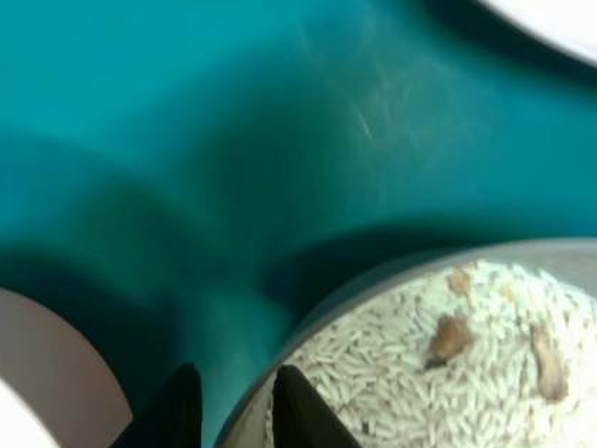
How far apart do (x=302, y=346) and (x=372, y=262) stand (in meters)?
0.029

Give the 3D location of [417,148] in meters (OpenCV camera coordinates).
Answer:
(0.030, -0.019, 0.122)

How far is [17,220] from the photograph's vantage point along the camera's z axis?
4.80 inches

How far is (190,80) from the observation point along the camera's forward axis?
118 millimetres

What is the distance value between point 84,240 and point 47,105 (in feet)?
0.126

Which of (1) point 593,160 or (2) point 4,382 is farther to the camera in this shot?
(1) point 593,160

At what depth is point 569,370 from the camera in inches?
4.83

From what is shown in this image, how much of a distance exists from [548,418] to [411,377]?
0.115 feet

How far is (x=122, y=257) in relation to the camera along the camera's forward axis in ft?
0.407

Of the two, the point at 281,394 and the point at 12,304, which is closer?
the point at 281,394

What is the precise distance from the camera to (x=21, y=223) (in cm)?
12.2

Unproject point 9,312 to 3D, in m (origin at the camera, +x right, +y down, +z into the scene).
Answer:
(-0.073, 0.022, 0.107)

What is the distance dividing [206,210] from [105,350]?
0.169 feet

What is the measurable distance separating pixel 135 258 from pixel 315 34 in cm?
7.6

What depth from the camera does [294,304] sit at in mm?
127

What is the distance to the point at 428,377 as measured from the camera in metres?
0.123

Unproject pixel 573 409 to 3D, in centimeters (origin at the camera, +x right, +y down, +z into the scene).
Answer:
(6.8, 4.6, 12.4)

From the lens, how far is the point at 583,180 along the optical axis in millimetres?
124

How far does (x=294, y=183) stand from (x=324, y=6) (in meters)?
0.045

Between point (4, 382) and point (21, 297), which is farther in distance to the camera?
point (21, 297)

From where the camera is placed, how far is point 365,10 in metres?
0.116
